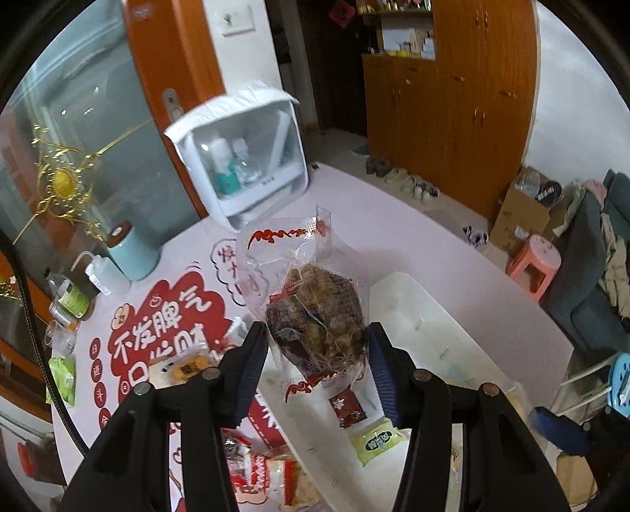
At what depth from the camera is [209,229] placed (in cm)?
61.4

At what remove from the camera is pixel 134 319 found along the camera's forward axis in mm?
451

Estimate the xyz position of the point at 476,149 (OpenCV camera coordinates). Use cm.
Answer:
(113.2, -81.8, 125.4)

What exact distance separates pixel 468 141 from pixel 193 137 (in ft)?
5.616

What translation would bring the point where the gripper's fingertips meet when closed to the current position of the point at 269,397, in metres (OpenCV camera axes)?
(-0.054, 0.124, 0.133)

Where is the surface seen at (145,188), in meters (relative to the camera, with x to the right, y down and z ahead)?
(-0.459, -0.216, 0.523)

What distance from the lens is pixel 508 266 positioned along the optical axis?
47.25 inches

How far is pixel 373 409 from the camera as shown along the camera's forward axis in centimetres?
29.1

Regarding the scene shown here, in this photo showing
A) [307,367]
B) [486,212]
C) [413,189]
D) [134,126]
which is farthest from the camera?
[413,189]

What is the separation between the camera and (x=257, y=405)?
31.9 centimetres

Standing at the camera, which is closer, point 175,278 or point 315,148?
point 175,278

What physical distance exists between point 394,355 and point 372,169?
218.9 centimetres

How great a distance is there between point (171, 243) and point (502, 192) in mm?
1908

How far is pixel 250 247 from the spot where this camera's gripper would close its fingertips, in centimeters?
5.9

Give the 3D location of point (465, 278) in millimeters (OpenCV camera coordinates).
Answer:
(294, 22, 403)

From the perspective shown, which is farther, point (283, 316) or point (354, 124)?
point (354, 124)

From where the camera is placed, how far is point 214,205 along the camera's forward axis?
0.494 m

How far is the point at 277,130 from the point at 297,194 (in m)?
0.188

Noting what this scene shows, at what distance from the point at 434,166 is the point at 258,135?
170.0cm

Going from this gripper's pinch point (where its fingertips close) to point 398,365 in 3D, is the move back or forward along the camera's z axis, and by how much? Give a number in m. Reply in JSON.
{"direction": "back", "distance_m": 0.050}

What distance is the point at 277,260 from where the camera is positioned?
5.02 inches

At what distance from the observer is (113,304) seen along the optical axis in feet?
1.615

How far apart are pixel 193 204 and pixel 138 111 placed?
0.334m

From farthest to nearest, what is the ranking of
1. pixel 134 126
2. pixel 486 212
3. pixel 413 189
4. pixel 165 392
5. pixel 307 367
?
pixel 413 189 > pixel 486 212 > pixel 134 126 > pixel 307 367 > pixel 165 392

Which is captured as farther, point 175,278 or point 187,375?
point 175,278

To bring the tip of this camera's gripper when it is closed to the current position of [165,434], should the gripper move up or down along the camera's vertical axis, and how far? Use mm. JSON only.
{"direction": "down", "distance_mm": 22}

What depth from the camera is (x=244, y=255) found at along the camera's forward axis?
137 mm
